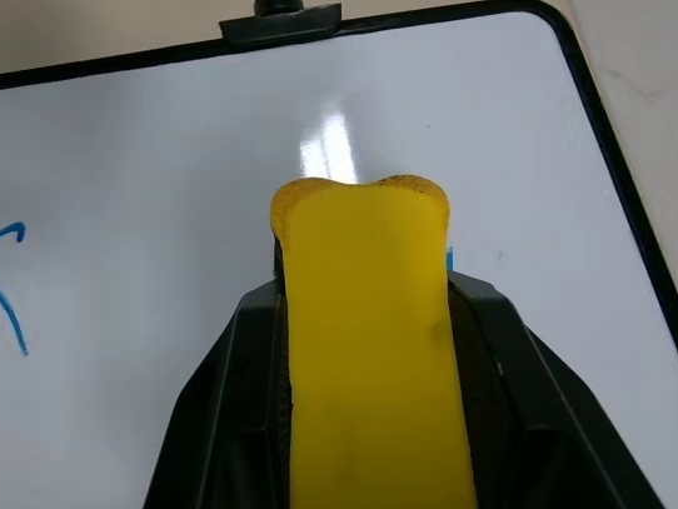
**Question:** For this image, determine the depth of point (24, 452). Report lengths in cm.
**Answer:** 10.6

**Question:** Find the distance between the angular stroke @ (8, 309) and the yellow eraser @ (377, 377). Report lengths in cm.
**Answer:** 9.2

**Question:** What is the distance between the camera and the yellow eraser @ (377, 377)? Report lengths in cm.
**Answer:** 8.0

**Question:** I need the actual distance from point (559, 101) to point (262, 358), not the on-screen one. Report lengths in cm.
**Answer:** 11.3

**Question:** what is distance of the angular stroke @ (8, 309) to the camera
Report lengths in cm.
**Answer:** 11.3

**Question:** Give me the depth of point (262, 358). Report lengths in cm.
**Answer:** 7.2

